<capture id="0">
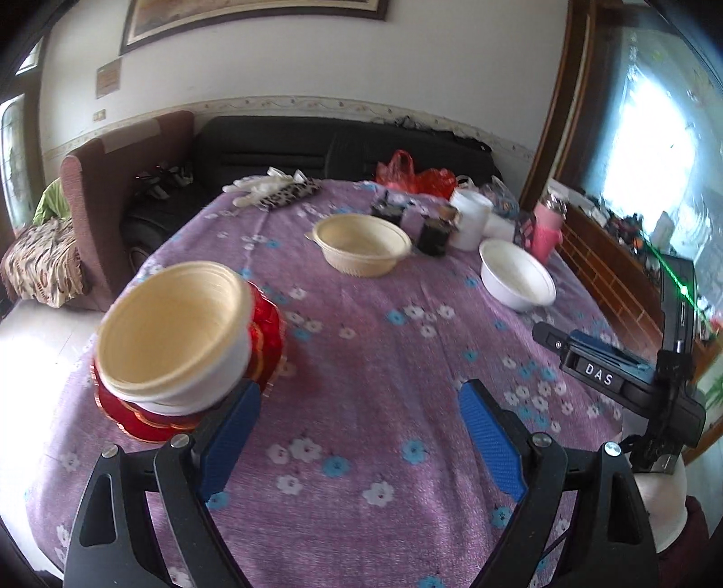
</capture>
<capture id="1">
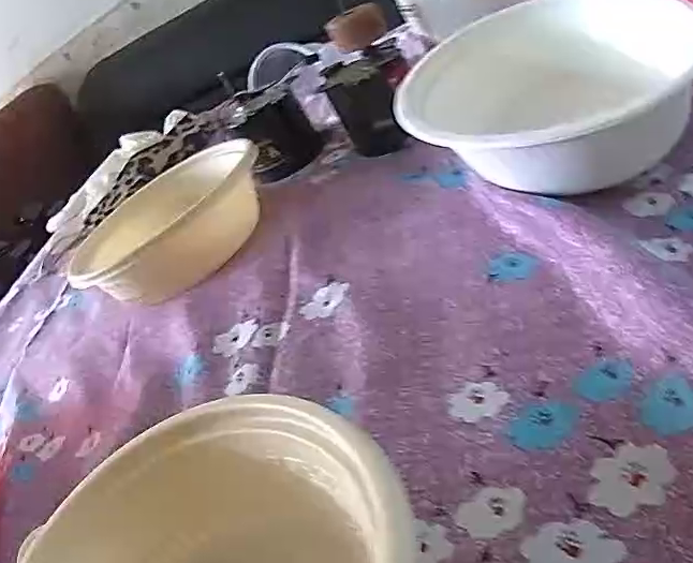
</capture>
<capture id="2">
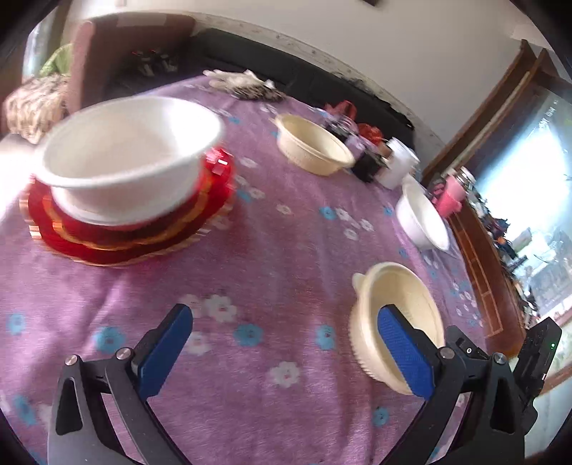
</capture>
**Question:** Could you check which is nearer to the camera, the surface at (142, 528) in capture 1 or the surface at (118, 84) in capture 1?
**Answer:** the surface at (142, 528) in capture 1

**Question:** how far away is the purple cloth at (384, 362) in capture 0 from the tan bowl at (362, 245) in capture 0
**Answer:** Looks like 23.1 cm.

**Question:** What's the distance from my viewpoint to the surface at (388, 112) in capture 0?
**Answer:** The surface at (388, 112) in capture 0 sits about 139.6 cm away.

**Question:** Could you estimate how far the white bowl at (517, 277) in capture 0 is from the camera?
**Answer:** It's roughly 45.1 cm from the lens.

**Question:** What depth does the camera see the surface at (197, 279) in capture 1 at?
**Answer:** Roughly 39.4 cm from the viewpoint.

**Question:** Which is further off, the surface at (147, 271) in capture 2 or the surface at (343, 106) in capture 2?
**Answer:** It's the surface at (343, 106) in capture 2.

